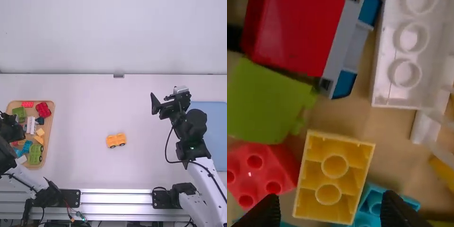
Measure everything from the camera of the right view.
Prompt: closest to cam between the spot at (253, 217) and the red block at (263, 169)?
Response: The spot at (253, 217).

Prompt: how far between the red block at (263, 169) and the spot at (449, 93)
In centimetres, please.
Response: Roughly 10.5 centimetres.

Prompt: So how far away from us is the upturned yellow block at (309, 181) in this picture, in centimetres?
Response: Roughly 11.4 centimetres.

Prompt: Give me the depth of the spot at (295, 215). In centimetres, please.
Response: Roughly 11.4 centimetres.

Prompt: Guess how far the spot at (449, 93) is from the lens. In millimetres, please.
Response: Roughly 122 millimetres.

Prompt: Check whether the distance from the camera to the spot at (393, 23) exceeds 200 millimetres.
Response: No.

